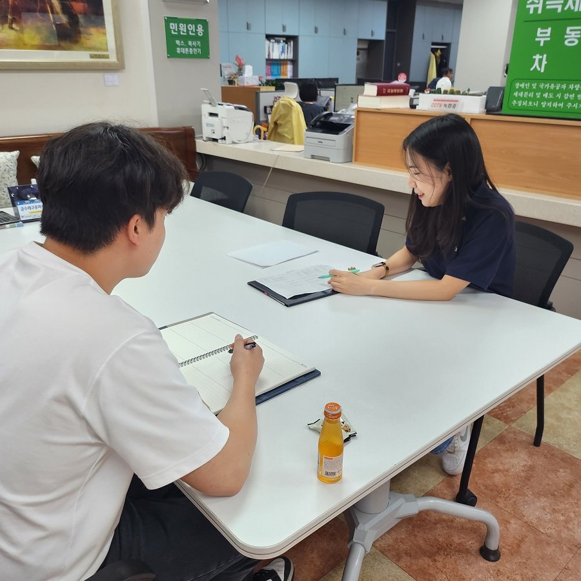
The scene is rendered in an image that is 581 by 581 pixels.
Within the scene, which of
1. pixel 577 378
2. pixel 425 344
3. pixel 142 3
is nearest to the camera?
pixel 425 344

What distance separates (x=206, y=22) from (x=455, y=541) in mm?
3989

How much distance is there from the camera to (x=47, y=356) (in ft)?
2.31

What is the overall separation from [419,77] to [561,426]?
982 cm

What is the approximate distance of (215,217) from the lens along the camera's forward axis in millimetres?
2576

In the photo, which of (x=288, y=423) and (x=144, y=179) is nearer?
(x=144, y=179)

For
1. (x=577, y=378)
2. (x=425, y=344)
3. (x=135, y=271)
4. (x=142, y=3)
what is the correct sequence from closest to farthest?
(x=135, y=271)
(x=425, y=344)
(x=577, y=378)
(x=142, y=3)

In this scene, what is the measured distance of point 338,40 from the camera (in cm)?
938

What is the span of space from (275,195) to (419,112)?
1.51 m

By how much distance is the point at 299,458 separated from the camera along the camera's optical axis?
938 millimetres

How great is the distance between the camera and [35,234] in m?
2.28

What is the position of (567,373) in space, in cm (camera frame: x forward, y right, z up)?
(251, 133, -40)

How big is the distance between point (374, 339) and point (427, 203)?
0.52 metres

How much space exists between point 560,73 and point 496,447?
156 cm

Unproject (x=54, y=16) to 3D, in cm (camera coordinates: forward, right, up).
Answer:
(349, -157, 183)

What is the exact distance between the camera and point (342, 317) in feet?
4.89

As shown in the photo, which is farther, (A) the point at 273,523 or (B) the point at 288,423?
(B) the point at 288,423

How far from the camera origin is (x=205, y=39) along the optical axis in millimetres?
4148

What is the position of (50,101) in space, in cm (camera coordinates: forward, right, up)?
(369, -169, 133)

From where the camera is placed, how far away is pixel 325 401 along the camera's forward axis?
1096mm

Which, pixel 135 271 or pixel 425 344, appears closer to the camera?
pixel 135 271

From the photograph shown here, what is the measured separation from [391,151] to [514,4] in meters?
3.87

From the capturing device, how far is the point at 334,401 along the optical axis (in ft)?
3.60
